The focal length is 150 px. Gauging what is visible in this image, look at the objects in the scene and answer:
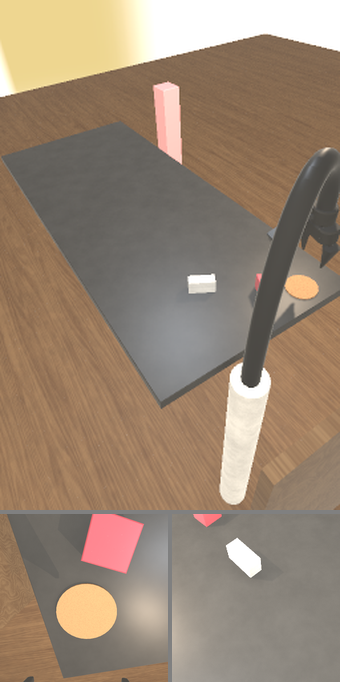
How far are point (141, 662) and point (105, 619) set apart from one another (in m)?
0.110

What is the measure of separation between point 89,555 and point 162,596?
131 mm

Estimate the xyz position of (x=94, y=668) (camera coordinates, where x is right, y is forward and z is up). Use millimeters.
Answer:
(18, 258, -124)

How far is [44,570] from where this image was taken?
0.666 feet

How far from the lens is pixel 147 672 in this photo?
120.2cm

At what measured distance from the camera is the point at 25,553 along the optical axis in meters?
0.197

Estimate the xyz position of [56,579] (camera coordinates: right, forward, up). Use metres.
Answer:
(-0.038, 0.206, 0.026)

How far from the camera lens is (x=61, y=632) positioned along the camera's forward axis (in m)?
0.236

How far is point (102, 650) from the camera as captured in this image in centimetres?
24.5

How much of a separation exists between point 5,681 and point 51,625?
1.391m

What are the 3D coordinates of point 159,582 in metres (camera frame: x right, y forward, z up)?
(0.107, 0.200, 0.023)

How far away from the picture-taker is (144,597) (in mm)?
209

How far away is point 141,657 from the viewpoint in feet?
0.806

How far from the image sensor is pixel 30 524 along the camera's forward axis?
184 millimetres

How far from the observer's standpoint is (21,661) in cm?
121.3
